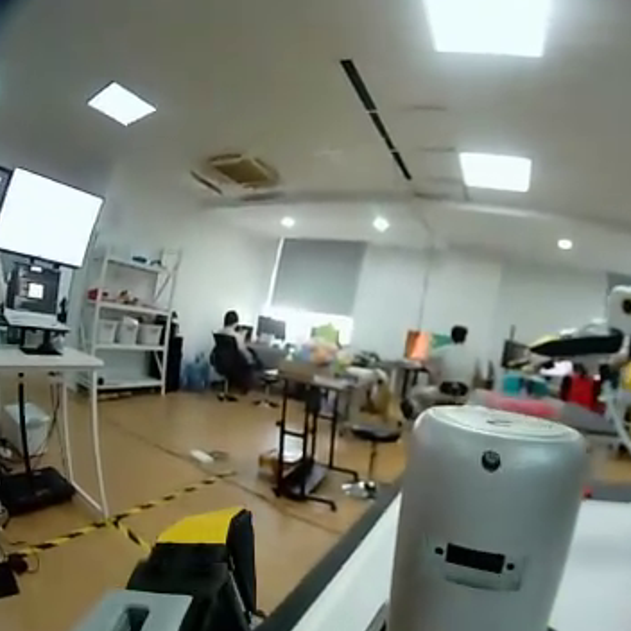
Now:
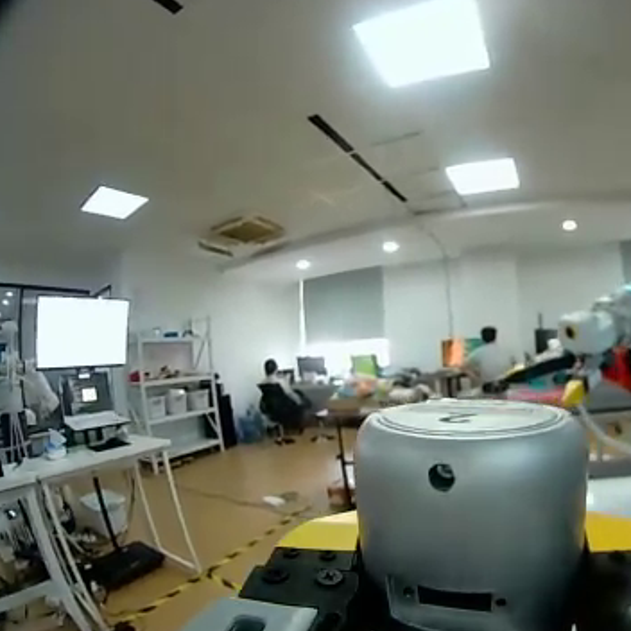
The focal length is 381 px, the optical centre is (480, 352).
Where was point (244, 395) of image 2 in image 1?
[197, 341]
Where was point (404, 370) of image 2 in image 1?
[363, 352]
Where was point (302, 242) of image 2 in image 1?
[293, 197]
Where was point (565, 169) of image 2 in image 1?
[578, 185]
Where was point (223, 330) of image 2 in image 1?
[192, 269]
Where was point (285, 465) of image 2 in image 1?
[222, 422]
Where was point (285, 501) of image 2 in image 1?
[214, 459]
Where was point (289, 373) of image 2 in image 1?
[247, 330]
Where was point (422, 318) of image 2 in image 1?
[393, 303]
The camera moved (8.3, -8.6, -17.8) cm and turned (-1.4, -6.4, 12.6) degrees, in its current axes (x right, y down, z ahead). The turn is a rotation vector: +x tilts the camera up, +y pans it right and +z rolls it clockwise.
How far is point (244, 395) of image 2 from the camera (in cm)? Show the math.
In image 1: (197, 341)
Lens distortion: too large to triangulate
Depth ≈ 466.2 cm
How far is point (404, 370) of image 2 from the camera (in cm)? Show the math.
In image 1: (363, 352)
Lens distortion: small
With the camera's turn undone = (363, 352) rotated by (1.4, 6.4, -12.6) degrees = (410, 363)
Parallax in y = 363 − 370 = -7 px, too small to triangulate
Depth ≈ 528.4 cm
